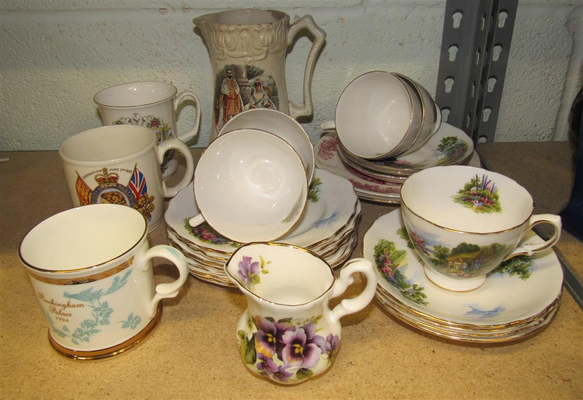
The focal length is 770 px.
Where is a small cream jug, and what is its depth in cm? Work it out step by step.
Pixel: (292, 309)
Edges: (286, 384), (297, 247)
Apparent span = √((297 − 286)² + (384 − 247)²) = 137 px
True span ≈ 8.5 cm
Distance from the camera = focal length × true span ÷ apparent span = 770 × 8.5 ÷ 137 = 47.8 cm
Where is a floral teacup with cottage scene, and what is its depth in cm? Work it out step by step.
Pixel: (468, 223)
Edges: (401, 213), (559, 234)
Apparent span = √((559 − 401)² + (234 − 213)²) = 159 px
True span ≈ 11.2 cm
Distance from the camera = focal length × true span ÷ apparent span = 770 × 11.2 ÷ 159 = 54.2 cm
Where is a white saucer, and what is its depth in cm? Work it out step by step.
Pixel: (471, 304)
Edges: (364, 257), (555, 301)
Apparent span = √((555 − 364)² + (301 − 257)²) = 196 px
True span ≈ 13.4 cm
Distance from the camera = focal length × true span ÷ apparent span = 770 × 13.4 ÷ 196 = 52.6 cm
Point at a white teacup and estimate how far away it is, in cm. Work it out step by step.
Pixel: (98, 278)
Edges: (70, 210), (126, 350)
Apparent span = √((126 − 70)² + (350 − 210)²) = 151 px
True span ≈ 10.0 cm
Distance from the camera = focal length × true span ÷ apparent span = 770 × 10.0 ÷ 151 = 51.0 cm
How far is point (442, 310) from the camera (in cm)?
51.4
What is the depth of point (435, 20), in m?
0.72
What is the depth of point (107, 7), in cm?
70.7
